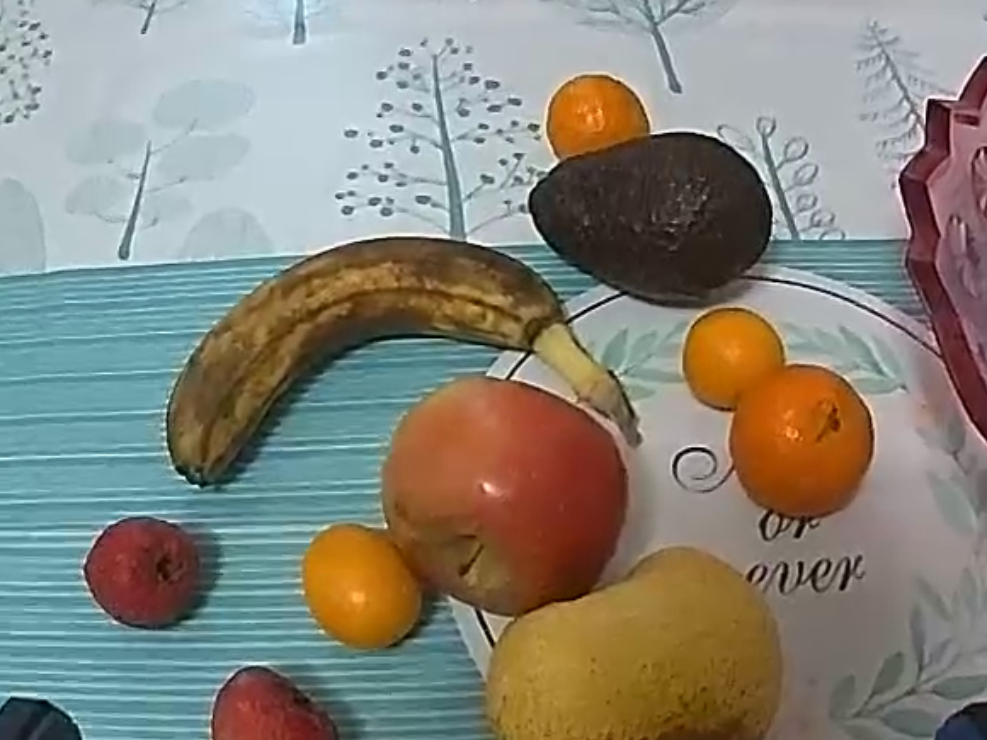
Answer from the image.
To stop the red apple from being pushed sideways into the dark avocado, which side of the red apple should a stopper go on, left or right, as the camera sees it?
Right.
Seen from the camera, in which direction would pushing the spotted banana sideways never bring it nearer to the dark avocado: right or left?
Left.
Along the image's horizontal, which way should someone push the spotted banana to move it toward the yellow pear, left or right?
Right.
